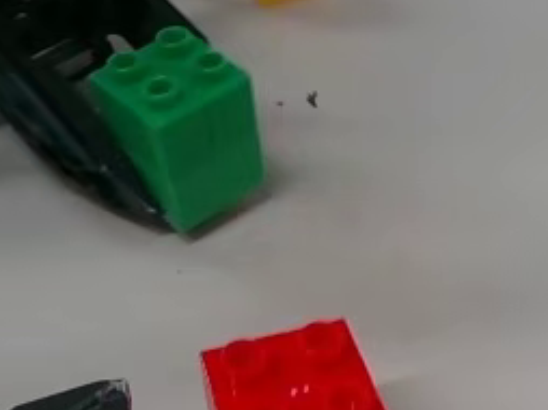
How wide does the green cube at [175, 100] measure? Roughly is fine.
36 mm
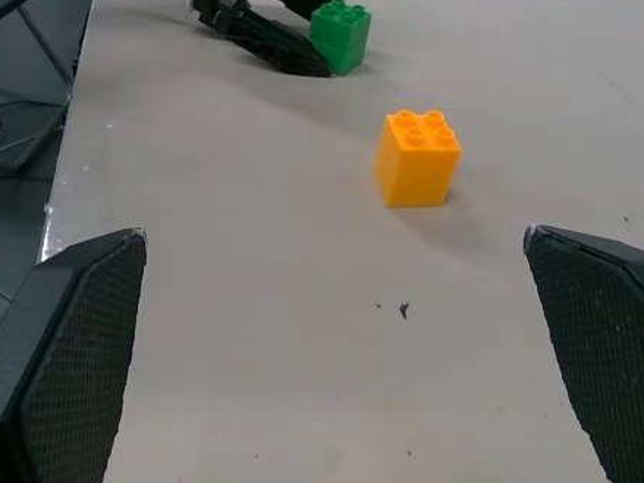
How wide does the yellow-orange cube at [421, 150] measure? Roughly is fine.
41 mm
